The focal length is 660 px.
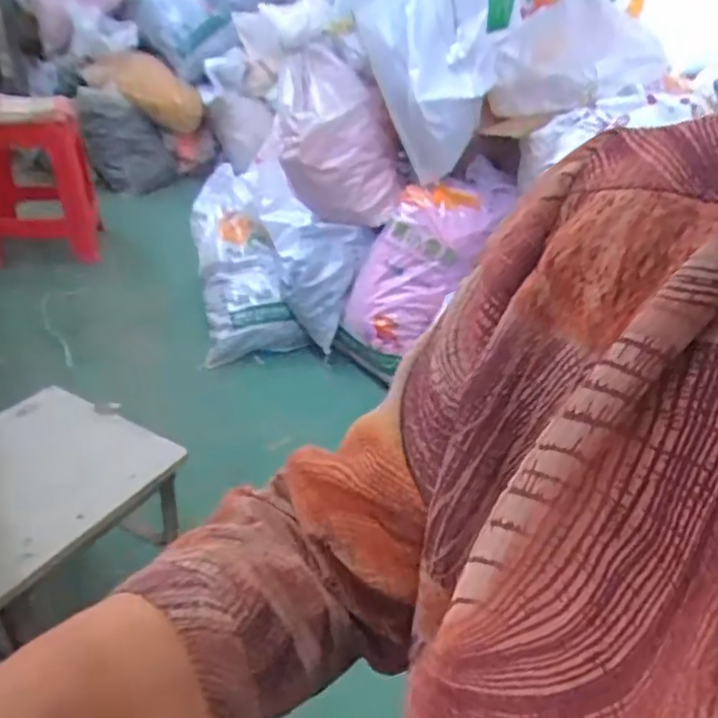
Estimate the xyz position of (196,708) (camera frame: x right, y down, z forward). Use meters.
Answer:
(-0.067, 0.145, 0.273)

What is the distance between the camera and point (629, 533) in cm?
20.0

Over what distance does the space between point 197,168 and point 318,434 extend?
1.263 metres

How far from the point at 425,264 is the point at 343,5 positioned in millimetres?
613

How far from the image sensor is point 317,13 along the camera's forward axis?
1.611m

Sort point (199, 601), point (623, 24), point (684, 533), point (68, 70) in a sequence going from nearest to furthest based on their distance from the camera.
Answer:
1. point (684, 533)
2. point (199, 601)
3. point (623, 24)
4. point (68, 70)

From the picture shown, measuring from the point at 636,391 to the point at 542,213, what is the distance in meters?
0.076

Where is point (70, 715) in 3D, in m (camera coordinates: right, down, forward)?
(-0.098, 0.122, 0.225)

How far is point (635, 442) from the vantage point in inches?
7.95

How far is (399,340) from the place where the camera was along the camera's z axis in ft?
5.235

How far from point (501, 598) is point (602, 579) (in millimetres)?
35

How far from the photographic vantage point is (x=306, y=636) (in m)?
0.320

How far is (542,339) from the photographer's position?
227mm

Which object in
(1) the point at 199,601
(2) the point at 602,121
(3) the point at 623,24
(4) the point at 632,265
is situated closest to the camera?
(4) the point at 632,265

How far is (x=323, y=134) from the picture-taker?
154.8cm

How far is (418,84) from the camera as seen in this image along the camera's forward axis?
4.619 ft

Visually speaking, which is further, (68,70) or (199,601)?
(68,70)

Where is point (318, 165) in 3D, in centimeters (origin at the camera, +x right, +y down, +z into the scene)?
(-9.7, -46.3, 157.4)

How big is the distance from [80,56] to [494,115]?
1.312 metres

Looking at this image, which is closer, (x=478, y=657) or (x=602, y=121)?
(x=478, y=657)

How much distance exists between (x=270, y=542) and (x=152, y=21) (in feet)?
6.562

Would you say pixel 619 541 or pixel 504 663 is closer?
pixel 619 541

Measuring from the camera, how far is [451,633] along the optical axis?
9.38 inches
